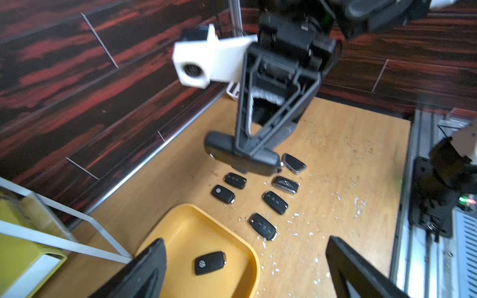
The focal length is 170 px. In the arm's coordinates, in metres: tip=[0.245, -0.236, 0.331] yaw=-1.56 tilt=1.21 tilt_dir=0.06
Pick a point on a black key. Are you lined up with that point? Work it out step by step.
Black key: at (274, 201)
Where the gripper would land if lowered straight down: (265, 294)
Gap right in the image ≈ 0.039 m
Gap up in the image ≈ 0.176 m
Image right, in the arm's axes = (cos(yaw), sin(yaw)) = (cos(-1.56), sin(-1.56)) = (0.011, -1.000)
Image up, in the arm's axes = (-sin(yaw), cos(yaw)) = (1.000, 0.011)
Move = gap right * image right + gap up * image up = 0.039 * (0.011, -1.000) + 0.176 * (1.000, 0.011) = (0.176, -0.037) m
Target = tip + move = (0.245, -0.236) + (0.176, -0.037) = (0.421, -0.273) m
Length of the move = sqrt(0.176^2 + (-0.037)^2) = 0.180 m
Lined up (within 0.02 m)? 0.180 >= 0.02, so no
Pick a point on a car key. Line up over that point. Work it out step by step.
Car key: at (260, 225)
Where the gripper would land if lowered straight down: (265, 294)
Gap right in the image ≈ 0.001 m
Gap up in the image ≈ 0.121 m
Image right, in the arm's axes = (cos(yaw), sin(yaw)) = (cos(-1.56), sin(-1.56)) = (0.011, -1.000)
Image up, in the arm's axes = (-sin(yaw), cos(yaw)) = (1.000, 0.011)
Move = gap right * image right + gap up * image up = 0.001 * (0.011, -1.000) + 0.121 * (1.000, 0.011) = (0.121, 0.000) m
Target = tip + move = (0.245, -0.236) + (0.121, 0.000) = (0.366, -0.236) m
Length of the move = sqrt(0.121^2 + 0.000^2) = 0.121 m
Lined up before the move (within 0.02 m)? 0.121 >= 0.02, so no
